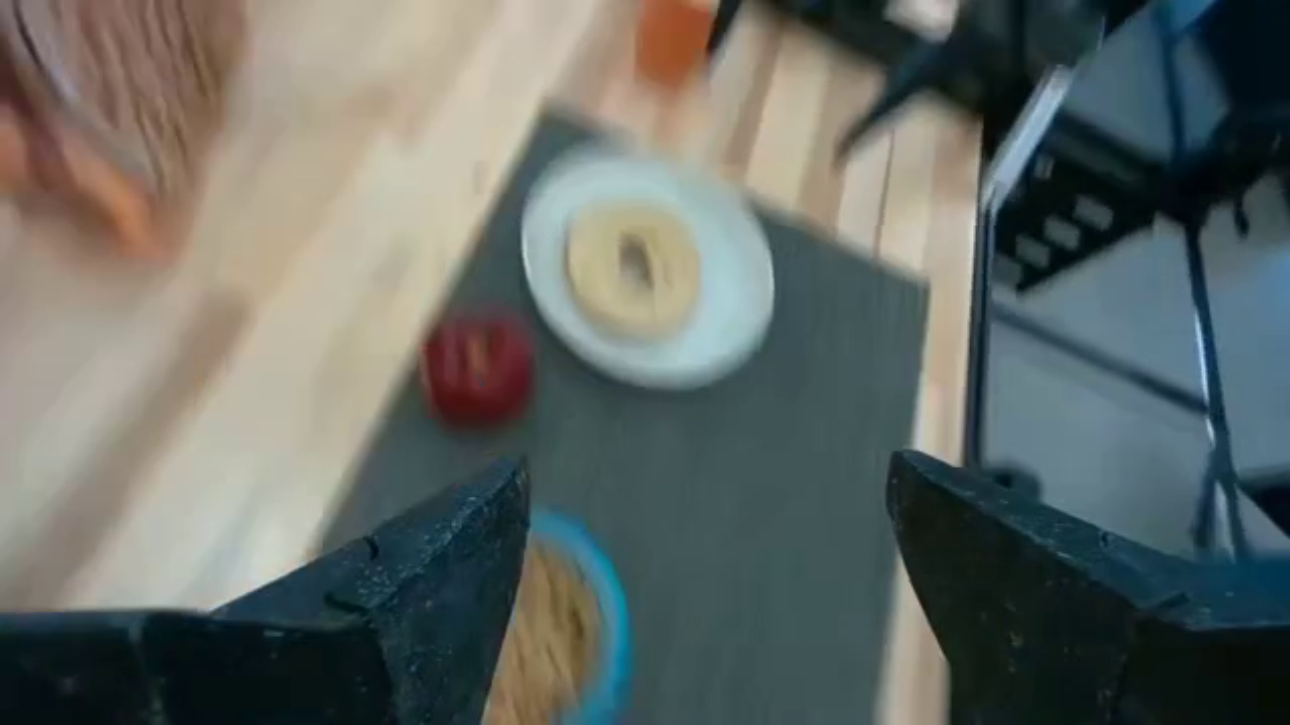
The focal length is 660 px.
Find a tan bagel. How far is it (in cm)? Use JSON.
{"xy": [633, 254], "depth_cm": 46.3}
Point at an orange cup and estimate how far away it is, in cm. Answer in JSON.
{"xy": [682, 57], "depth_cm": 52.0}
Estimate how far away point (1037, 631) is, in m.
0.071
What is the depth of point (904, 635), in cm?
43.9
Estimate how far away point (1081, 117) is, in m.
0.714
